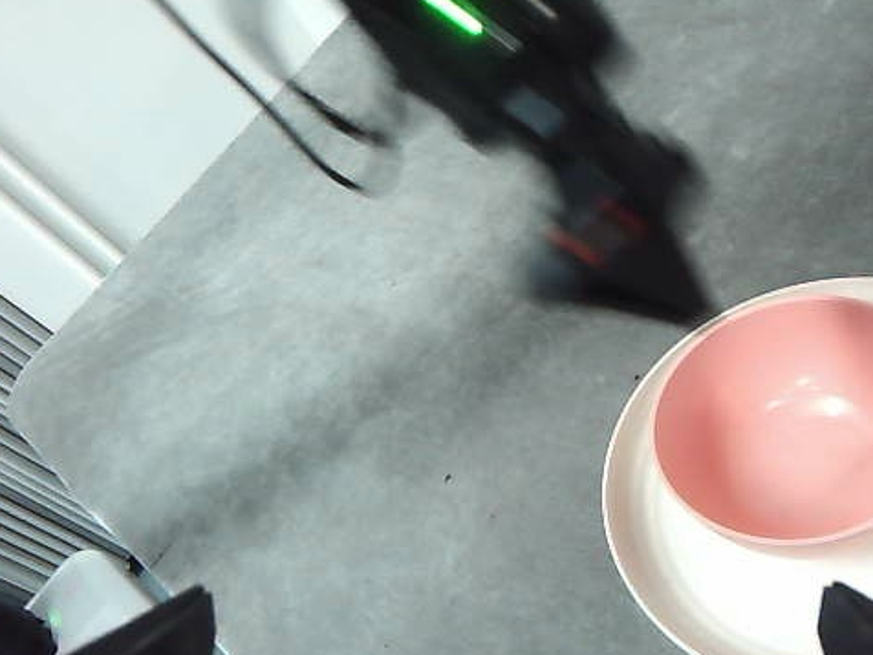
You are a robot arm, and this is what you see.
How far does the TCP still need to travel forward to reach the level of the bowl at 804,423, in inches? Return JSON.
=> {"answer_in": 10.3}
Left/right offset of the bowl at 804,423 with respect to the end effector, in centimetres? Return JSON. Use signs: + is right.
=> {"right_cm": 13.7}
